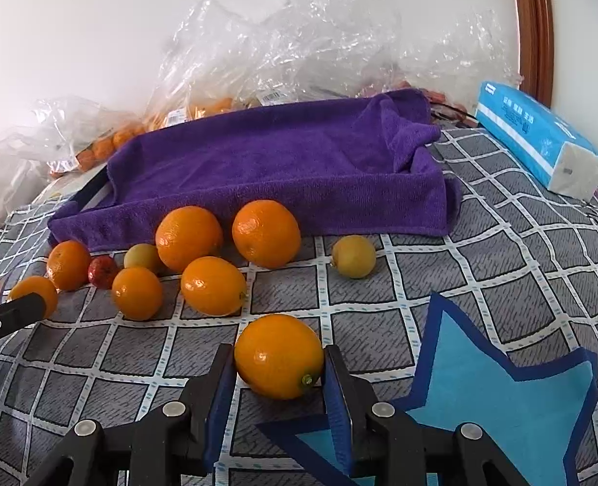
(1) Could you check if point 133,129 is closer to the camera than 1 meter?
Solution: yes
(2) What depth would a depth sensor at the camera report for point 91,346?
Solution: around 0.140 meters
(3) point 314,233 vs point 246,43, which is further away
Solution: point 246,43
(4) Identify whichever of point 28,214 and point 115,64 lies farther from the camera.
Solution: point 115,64
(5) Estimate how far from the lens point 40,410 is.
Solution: around 0.102 meters
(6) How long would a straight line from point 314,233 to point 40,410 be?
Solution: around 0.206 meters
